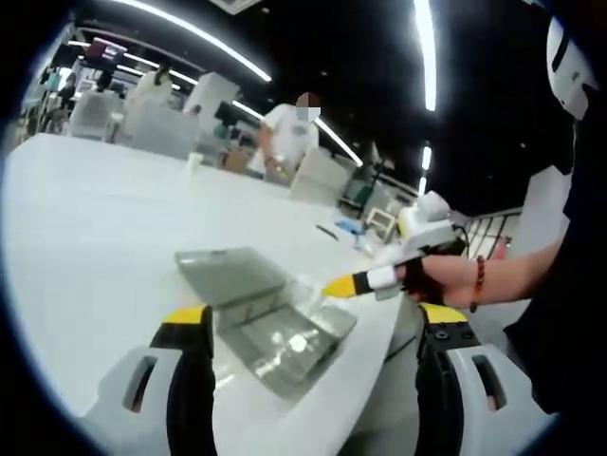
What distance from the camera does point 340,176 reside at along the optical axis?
1.66 metres

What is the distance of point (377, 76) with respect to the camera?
2717 mm

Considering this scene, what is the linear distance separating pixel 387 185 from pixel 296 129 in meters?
4.45

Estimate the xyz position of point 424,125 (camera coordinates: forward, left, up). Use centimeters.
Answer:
(335.4, -231.6, 195.3)

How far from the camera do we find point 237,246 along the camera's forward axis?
1.353 ft

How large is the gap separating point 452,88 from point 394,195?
3663mm

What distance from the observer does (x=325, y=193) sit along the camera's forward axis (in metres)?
1.61

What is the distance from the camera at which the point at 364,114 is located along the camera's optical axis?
4.21 m

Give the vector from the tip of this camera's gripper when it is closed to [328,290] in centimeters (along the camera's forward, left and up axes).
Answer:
(11.8, -2.3, -3.6)

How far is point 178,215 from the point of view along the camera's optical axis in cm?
39.3

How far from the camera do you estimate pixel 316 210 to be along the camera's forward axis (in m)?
1.33

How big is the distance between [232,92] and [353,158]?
389.7cm

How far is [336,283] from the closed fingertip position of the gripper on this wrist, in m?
0.12

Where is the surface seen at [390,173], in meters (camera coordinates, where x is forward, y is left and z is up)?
(5.413, -2.260, 1.368)

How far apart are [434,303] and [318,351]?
17.1cm

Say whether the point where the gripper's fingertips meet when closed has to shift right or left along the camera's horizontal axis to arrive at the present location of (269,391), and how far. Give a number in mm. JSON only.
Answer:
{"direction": "left", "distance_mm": 41}

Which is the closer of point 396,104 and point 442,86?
point 442,86

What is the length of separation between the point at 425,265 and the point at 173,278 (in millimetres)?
331

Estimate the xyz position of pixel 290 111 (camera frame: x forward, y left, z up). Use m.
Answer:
(1.585, 0.187, 0.958)

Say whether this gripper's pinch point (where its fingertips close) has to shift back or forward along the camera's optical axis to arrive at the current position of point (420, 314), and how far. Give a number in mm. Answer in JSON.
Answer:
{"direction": "back", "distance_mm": 34}

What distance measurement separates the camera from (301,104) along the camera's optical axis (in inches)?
62.57

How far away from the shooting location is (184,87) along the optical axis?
3.63m

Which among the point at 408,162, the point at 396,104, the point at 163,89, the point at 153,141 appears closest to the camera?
the point at 153,141

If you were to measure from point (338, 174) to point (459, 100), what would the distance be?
2585mm

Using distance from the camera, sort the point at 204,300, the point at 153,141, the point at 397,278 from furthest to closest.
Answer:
the point at 153,141
the point at 397,278
the point at 204,300

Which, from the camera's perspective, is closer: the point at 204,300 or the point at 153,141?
the point at 204,300

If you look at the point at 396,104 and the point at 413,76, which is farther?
the point at 396,104
